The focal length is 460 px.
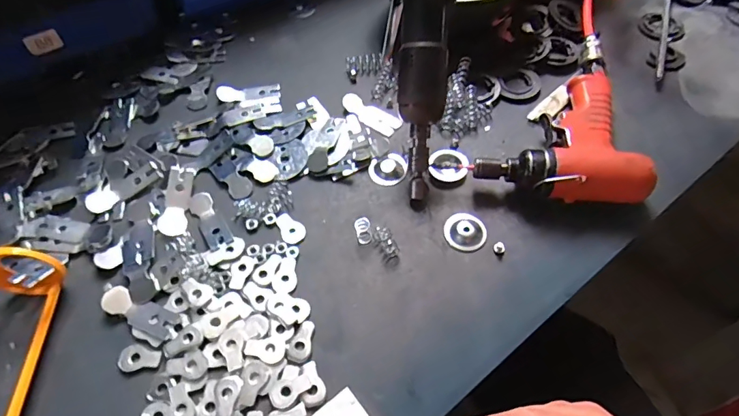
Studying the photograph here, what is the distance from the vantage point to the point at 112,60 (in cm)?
48.9

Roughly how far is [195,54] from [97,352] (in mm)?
324

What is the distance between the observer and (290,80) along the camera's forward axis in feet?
1.585

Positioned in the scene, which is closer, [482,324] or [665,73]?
[482,324]

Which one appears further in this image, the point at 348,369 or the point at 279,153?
the point at 279,153

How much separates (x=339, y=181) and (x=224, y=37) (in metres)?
0.249

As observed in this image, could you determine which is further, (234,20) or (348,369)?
(234,20)

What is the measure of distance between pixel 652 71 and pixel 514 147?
164 millimetres

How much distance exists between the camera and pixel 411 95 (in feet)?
1.217

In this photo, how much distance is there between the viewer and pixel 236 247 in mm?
372

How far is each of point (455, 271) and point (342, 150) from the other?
5.89 inches

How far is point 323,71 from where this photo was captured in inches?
19.25

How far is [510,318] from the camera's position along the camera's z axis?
0.330 meters

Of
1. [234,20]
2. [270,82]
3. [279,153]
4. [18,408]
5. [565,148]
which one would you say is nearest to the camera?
[18,408]

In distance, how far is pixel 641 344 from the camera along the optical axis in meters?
0.834

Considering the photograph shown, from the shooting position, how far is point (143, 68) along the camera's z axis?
490 mm

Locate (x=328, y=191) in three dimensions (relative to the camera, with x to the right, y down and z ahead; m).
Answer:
(-0.036, -0.015, 0.404)

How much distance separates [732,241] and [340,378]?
0.740 m

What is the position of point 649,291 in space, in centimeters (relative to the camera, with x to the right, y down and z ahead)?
(50.2, 15.0, 82.3)

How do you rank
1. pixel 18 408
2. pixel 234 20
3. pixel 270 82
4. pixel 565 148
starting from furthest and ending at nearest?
pixel 234 20
pixel 270 82
pixel 565 148
pixel 18 408

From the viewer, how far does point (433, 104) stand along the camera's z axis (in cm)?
37.5

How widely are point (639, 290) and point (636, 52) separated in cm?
51.2

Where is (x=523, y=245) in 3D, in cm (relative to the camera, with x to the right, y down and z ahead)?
(12.5, 3.0, 37.1)
